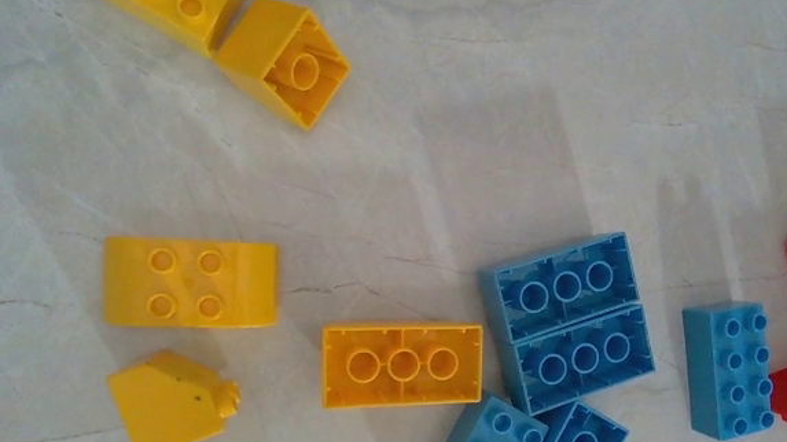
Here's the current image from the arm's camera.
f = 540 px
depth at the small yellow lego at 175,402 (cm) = 18.2
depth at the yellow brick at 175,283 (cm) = 19.0
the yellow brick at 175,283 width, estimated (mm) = 30
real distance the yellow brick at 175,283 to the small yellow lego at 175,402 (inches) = 1.6
